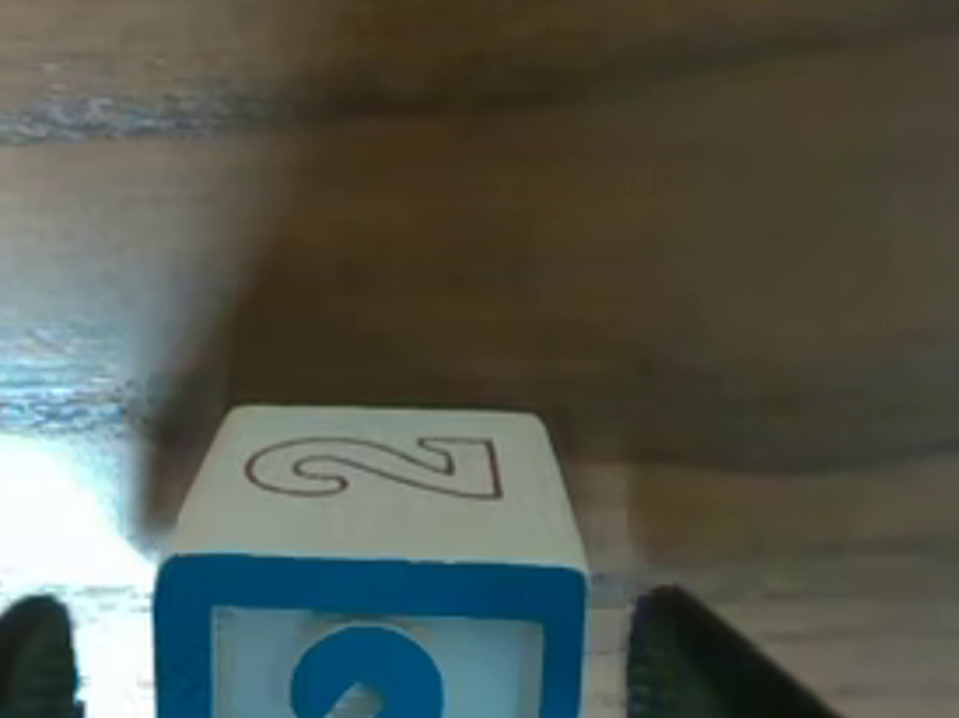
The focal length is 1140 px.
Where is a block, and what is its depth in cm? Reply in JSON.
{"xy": [372, 572], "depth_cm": 7.5}
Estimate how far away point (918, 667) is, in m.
0.106
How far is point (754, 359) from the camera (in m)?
0.101
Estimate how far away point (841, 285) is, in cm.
9.9
